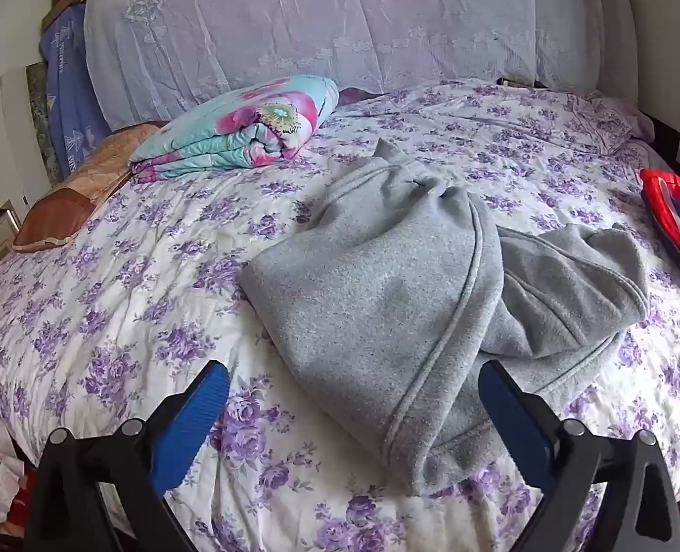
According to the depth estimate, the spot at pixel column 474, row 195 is 0.320 meters from the camera.
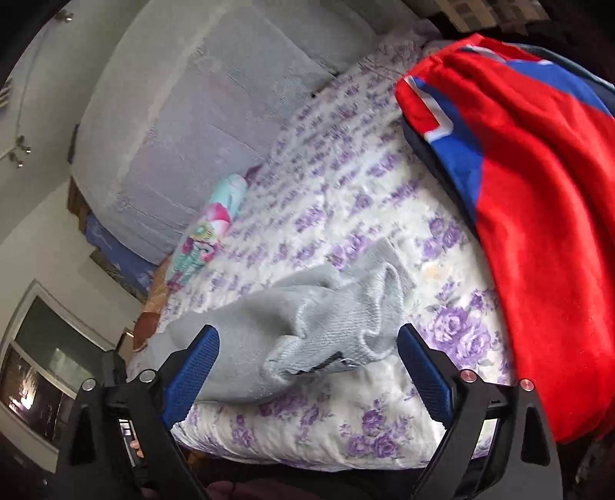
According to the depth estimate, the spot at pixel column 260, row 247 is 0.505 meters from the camera.
